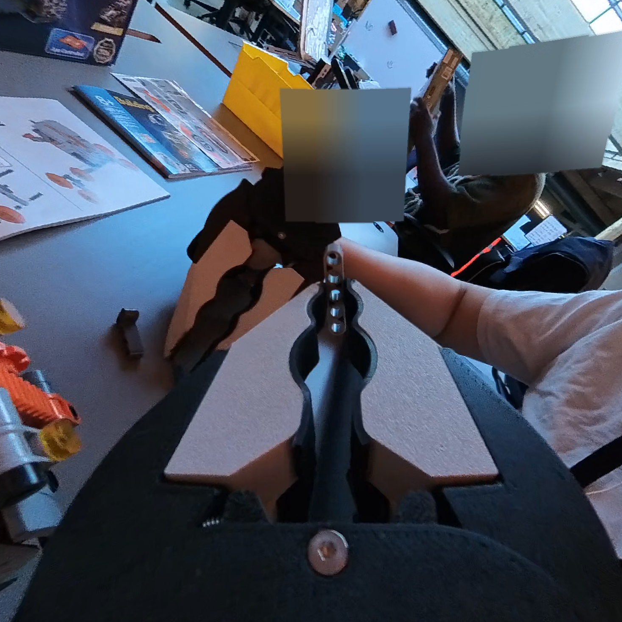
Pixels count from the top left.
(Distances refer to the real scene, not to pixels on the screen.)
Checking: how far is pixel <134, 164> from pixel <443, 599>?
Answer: ~406 mm
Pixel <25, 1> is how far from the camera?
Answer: ~322 mm
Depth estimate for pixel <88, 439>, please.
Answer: ~181 mm
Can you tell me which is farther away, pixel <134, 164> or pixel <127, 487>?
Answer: pixel <134, 164>
